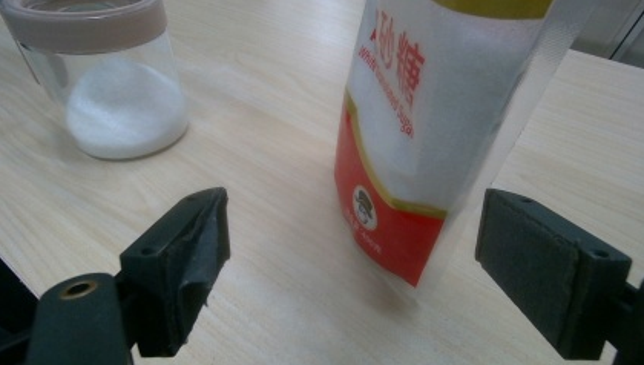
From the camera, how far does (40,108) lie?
0.902 ft

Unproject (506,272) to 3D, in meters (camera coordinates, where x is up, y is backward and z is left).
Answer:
(-0.024, -0.087, -0.049)

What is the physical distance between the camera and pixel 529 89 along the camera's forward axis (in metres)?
0.089

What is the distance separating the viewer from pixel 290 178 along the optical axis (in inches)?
8.99

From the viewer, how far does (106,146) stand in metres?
0.218

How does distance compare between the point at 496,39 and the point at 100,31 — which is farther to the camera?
the point at 100,31

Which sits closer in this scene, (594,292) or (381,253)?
(594,292)

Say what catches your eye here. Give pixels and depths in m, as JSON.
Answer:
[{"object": "pouch", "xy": [434, 120], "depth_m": 0.108}, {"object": "jar", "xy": [112, 74], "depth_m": 0.187}]

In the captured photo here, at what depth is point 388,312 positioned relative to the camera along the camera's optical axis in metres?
0.165

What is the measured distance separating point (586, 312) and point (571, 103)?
13.21 inches

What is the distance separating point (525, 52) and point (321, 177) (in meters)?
0.160

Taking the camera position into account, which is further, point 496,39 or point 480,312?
point 480,312

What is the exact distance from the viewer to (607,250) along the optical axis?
6.5cm

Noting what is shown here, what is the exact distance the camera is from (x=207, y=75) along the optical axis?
1.063 feet

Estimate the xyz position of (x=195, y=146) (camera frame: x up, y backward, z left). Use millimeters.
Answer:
(27, -247, 94)

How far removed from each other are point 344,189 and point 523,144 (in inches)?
7.00

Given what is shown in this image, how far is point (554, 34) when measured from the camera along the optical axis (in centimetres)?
7.9

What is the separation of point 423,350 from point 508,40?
0.434 feet
